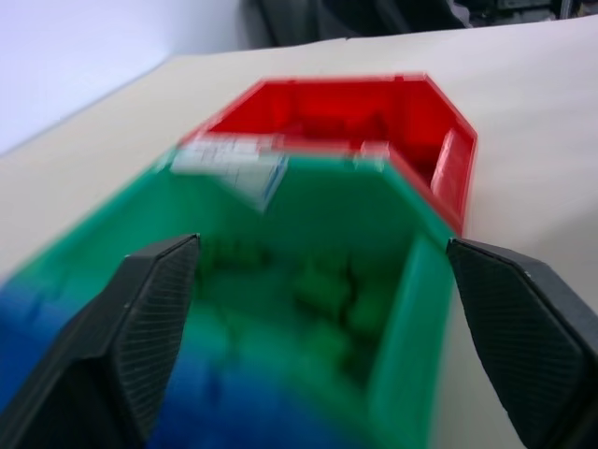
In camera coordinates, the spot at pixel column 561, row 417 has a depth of 60 millimeters.
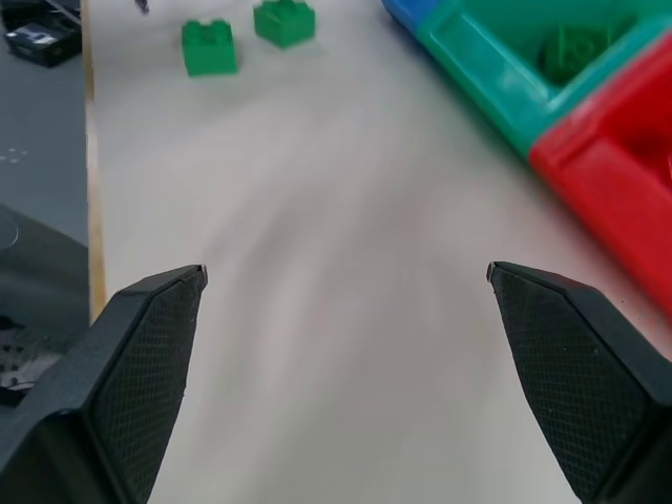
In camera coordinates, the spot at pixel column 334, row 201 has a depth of 196 millimeters.
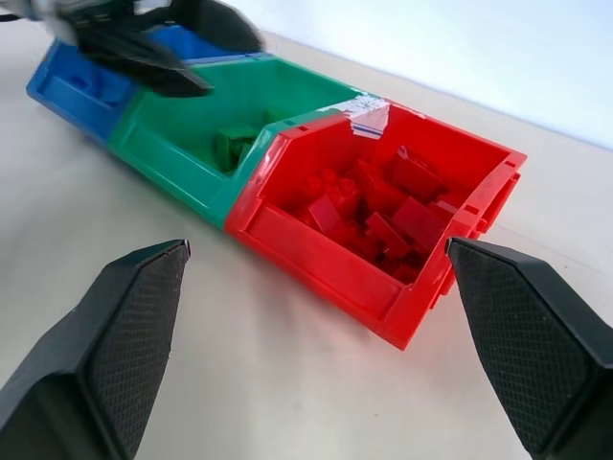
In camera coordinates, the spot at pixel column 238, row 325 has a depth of 198 millimeters.
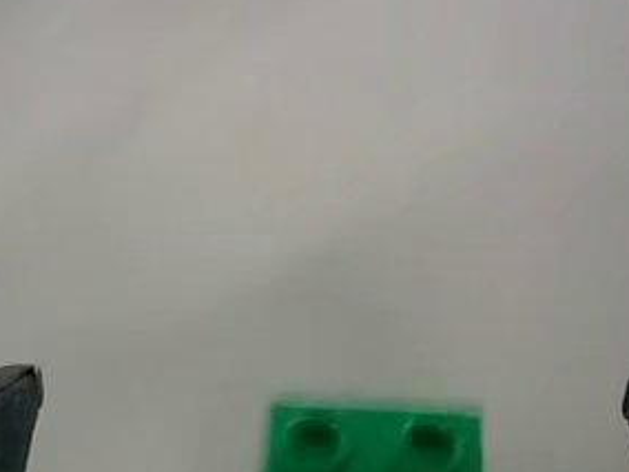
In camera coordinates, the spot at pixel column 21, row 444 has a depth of 91 millimeters.
